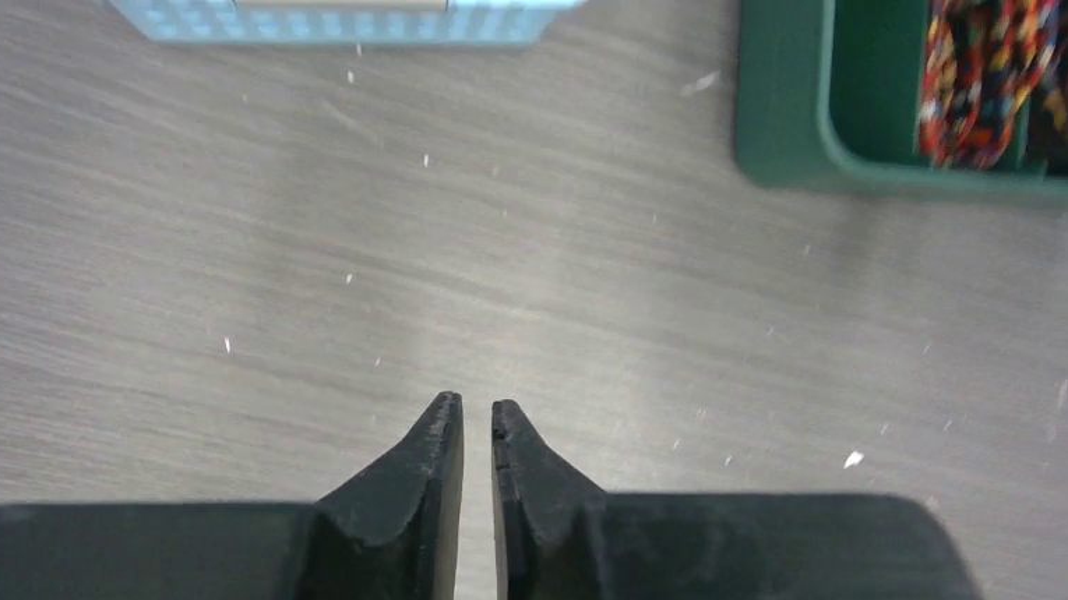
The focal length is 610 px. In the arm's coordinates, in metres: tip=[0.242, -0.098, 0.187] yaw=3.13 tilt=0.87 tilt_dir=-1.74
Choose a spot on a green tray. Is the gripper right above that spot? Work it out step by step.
Green tray: pixel (803, 96)
Spot straight below the gripper: (419, 366)
Error right in the picture ≈ 0.162 m
Error up in the picture ≈ 0.123 m
Picture right, in the arm's axes = (cos(yaw), sin(yaw)) = (cos(3.13), sin(3.13)) = (-1.000, 0.012)
Picture up, in the arm's axes = (-sin(yaw), cos(yaw)) = (-0.012, -1.000)
Move = error right × picture right + error up × picture up = 0.162 × (-1.000, 0.012) + 0.123 × (-0.012, -1.000) = (-0.163, -0.121) m
Goal = tip + move = (0.242, -0.098) + (-0.163, -0.121) = (0.079, -0.219) m
Length of the move = √((-0.163)² + (-0.121)²) = 0.203 m
Lined up (within 0.02 m)? 0.203 ≥ 0.02, so no
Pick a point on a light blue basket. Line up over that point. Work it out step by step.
Light blue basket: pixel (226, 28)
Spot straight below the gripper: (419, 366)
Error right in the picture ≈ -0.089 m
Error up in the picture ≈ 0.154 m
Picture right, in the arm's axes = (cos(yaw), sin(yaw)) = (cos(3.13), sin(3.13)) = (-1.000, 0.012)
Picture up, in the arm's axes = (-sin(yaw), cos(yaw)) = (-0.012, -1.000)
Move = error right × picture right + error up × picture up = -0.089 × (-1.000, 0.012) + 0.154 × (-0.012, -1.000) = (0.087, -0.155) m
Goal = tip + move = (0.242, -0.098) + (0.087, -0.155) = (0.329, -0.253) m
Length of the move = √(0.087² + (-0.155)²) = 0.178 m
Lined up to begin with (within 0.02 m)? 0.178 ≥ 0.02, so no
